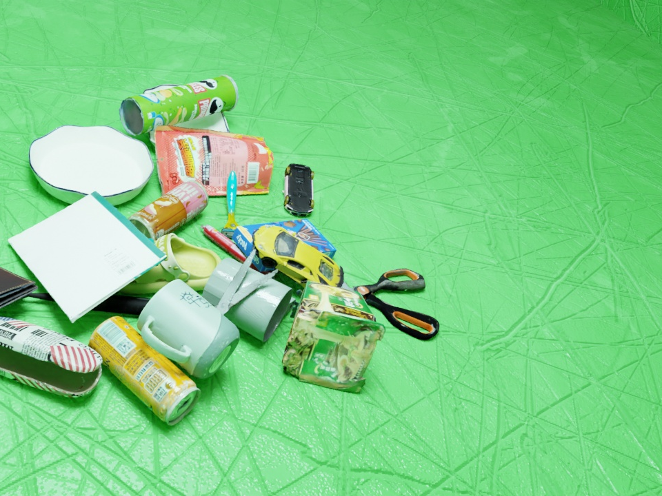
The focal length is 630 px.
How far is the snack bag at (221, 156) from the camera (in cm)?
111.7
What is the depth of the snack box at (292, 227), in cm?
101.8
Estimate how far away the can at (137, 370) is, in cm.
77.0
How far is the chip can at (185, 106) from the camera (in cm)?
118.9
